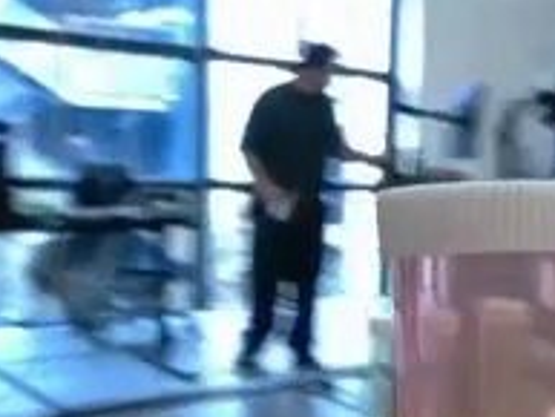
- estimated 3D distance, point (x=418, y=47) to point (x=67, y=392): 2.36 m
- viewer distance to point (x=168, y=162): 4.96 m
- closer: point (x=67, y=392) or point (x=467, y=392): point (x=467, y=392)
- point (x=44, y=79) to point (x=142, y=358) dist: 1.41 m
